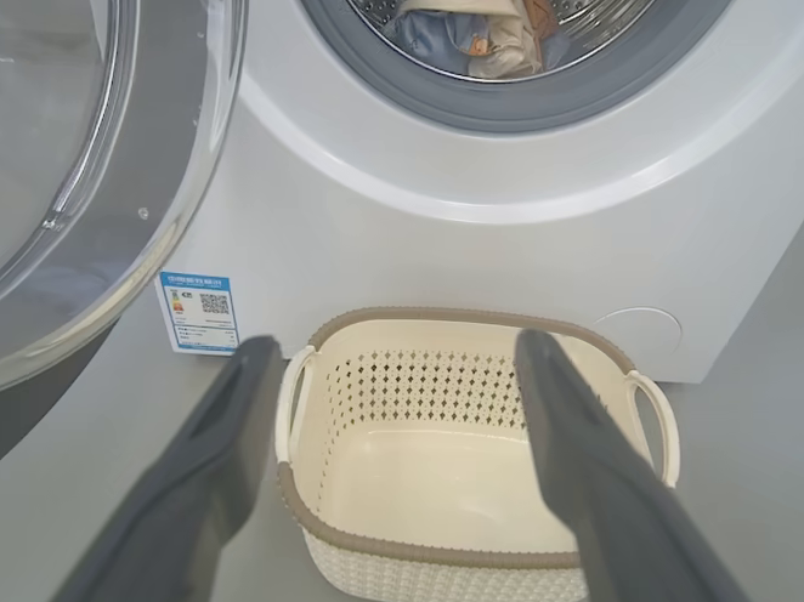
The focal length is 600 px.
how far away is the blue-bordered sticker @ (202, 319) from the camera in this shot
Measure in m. 0.577 m.
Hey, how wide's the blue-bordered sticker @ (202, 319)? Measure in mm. 67 mm.
